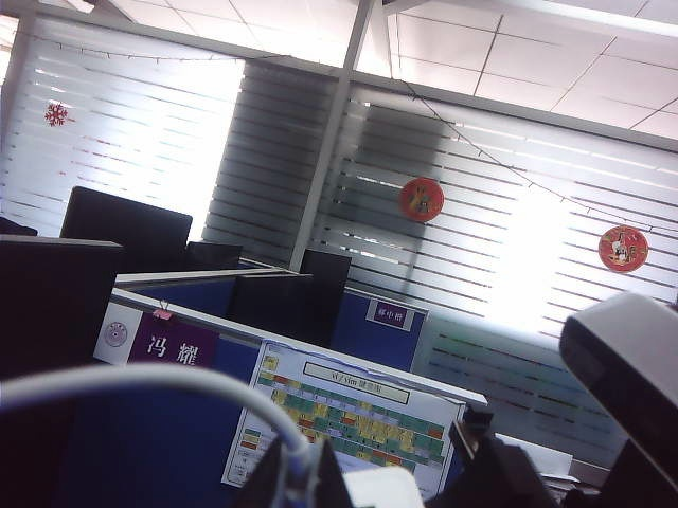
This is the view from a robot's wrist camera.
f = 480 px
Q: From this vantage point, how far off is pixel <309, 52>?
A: It's about 336.7 centimetres away.
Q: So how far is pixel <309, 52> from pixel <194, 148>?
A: About 165.0 centimetres.
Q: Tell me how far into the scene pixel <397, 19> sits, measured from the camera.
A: It's roughly 284.4 centimetres from the lens.
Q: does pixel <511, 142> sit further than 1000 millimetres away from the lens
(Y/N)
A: Y.
